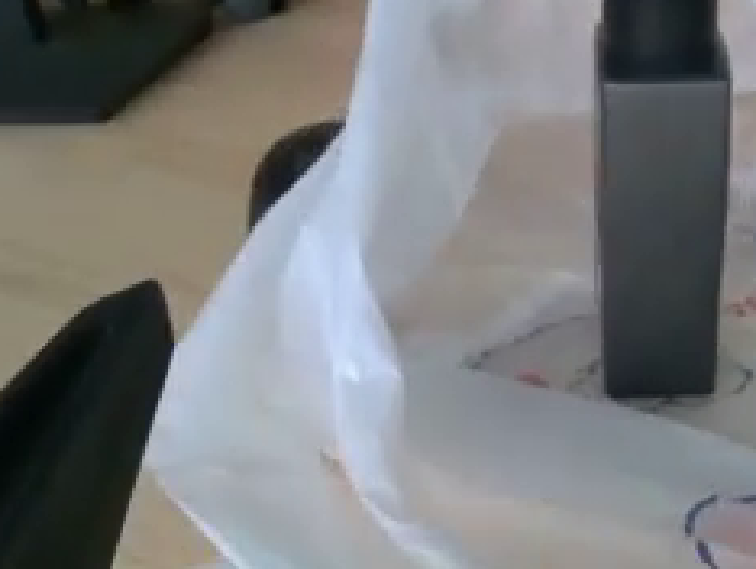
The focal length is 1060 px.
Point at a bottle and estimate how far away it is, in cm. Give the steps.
Position in the image: (660, 160)
Edges: (600, 144), (729, 147)
Span in the image = √((729 - 600)² + (147 - 144)²) = 129 px
True span ≈ 3.4 cm
Depth = focal length × true span / span in the image = 1060 × 3.4 / 129 = 27.9 cm
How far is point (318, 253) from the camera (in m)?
0.273
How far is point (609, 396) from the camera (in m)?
0.329
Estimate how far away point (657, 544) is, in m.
0.245
